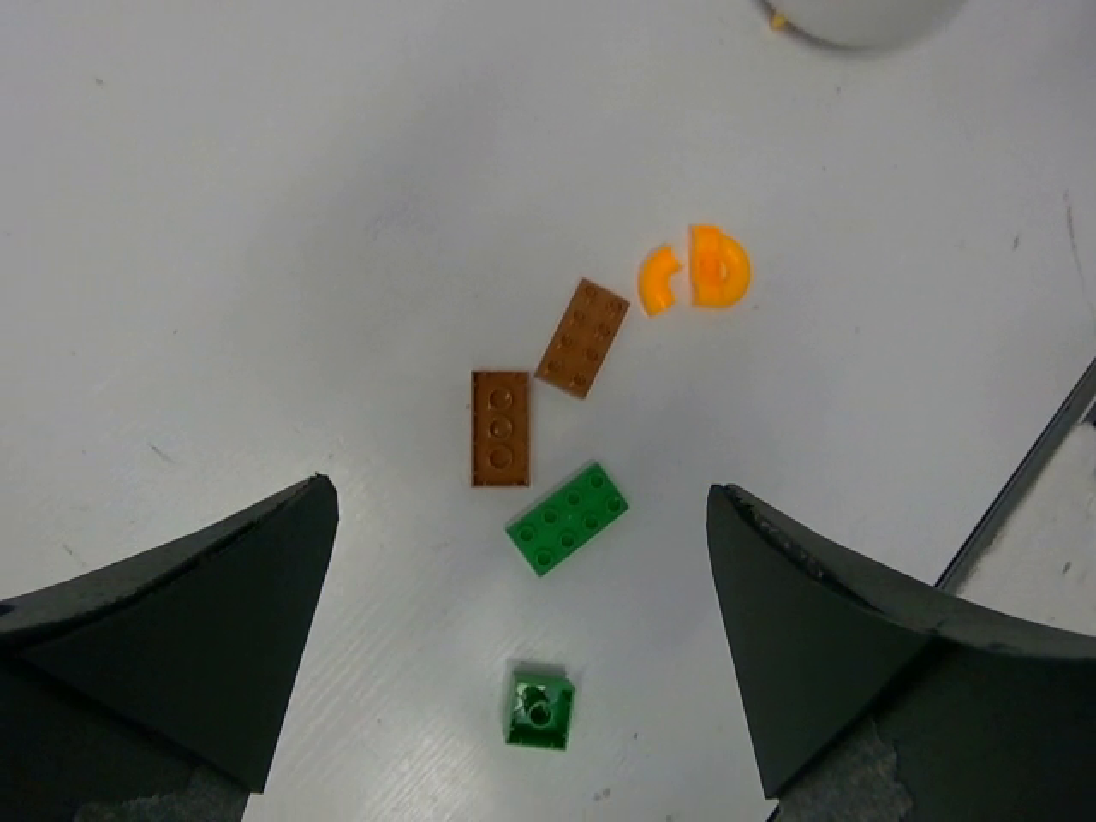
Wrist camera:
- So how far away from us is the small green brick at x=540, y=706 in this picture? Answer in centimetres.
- 34.7 centimetres
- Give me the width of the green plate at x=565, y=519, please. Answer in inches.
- 1.3 inches
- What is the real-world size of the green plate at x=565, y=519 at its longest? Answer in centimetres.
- 6.4 centimetres
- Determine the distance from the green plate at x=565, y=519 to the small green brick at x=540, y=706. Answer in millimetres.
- 97 millimetres
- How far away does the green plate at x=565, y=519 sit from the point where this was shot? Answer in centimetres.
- 36.9 centimetres
